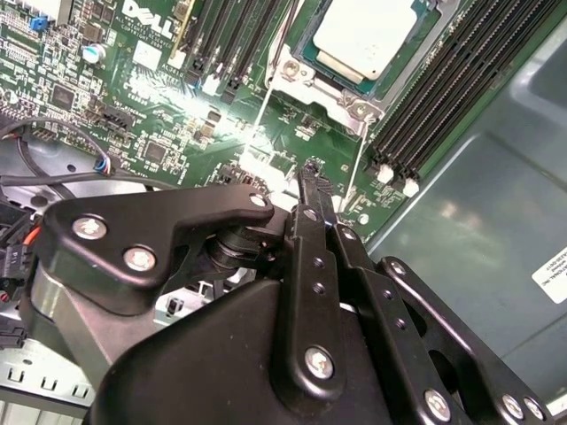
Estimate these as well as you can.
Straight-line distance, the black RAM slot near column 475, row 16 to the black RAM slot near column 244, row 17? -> In the real scene, the black RAM slot near column 475, row 16 and the black RAM slot near column 244, row 17 are separated by 12.0 cm, point to point.
